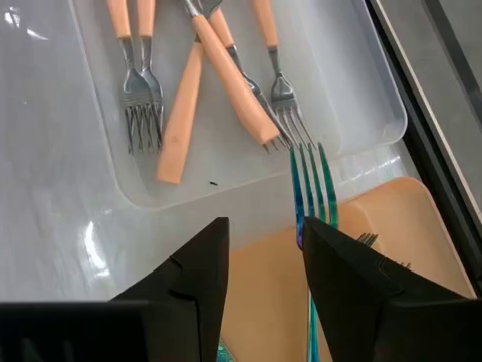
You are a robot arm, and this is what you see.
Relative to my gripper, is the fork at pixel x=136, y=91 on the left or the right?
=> left
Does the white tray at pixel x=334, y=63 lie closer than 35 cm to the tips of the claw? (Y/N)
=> Y
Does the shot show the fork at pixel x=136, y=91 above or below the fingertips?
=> above
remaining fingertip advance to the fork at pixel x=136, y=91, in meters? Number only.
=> 0.16
